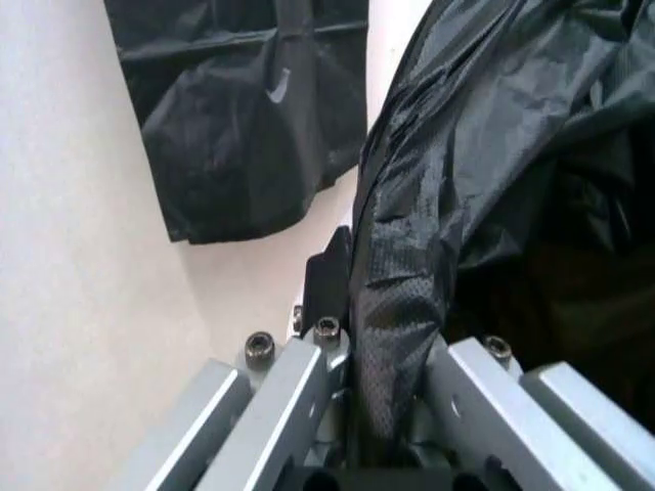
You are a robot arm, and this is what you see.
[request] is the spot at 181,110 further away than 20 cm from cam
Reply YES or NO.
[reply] YES
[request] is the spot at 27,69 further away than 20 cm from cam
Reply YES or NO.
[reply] YES
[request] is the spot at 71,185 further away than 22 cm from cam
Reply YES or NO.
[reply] YES
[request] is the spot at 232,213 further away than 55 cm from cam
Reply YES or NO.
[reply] NO
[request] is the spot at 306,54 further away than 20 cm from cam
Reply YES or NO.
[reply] YES
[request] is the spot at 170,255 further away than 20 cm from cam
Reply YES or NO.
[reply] YES
